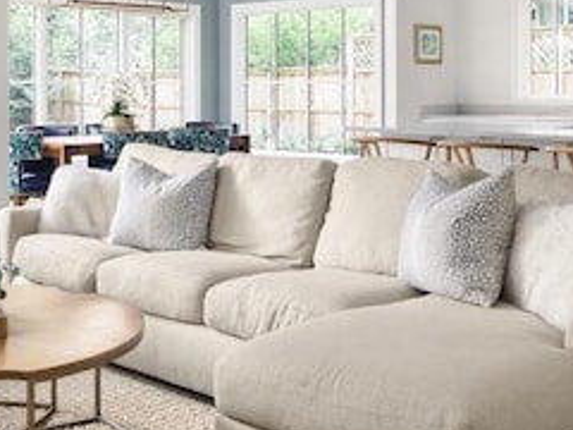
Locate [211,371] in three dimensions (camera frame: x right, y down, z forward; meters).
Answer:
(-0.27, 0.54, 3.62)

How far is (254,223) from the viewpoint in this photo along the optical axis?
4.18 metres

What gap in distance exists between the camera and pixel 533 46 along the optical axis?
350 inches

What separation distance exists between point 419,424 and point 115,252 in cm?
225

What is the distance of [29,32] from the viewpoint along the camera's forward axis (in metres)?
9.10

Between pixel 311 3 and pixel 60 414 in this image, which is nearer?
pixel 60 414

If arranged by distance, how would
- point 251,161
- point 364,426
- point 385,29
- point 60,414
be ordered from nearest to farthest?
1. point 364,426
2. point 60,414
3. point 251,161
4. point 385,29

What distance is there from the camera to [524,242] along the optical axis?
10.4 feet

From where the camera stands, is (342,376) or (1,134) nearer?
(342,376)

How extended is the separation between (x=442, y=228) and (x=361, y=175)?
0.74m

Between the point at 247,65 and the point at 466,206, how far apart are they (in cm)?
744

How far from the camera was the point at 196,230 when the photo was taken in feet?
14.0

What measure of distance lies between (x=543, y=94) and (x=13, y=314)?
260 inches

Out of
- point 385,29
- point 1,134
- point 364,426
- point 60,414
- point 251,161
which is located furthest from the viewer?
point 385,29

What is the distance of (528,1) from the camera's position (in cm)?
885

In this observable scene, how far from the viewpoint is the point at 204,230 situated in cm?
429

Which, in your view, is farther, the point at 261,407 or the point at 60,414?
the point at 60,414

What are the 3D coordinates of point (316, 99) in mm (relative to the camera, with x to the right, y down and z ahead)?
(287, -1135, 9853)

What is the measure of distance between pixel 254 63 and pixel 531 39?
289cm

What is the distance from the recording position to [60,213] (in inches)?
185

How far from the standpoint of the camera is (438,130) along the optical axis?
6.31 m

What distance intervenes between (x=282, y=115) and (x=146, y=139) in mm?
2576

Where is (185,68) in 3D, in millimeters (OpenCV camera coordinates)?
(-1058, -1526, 10390)
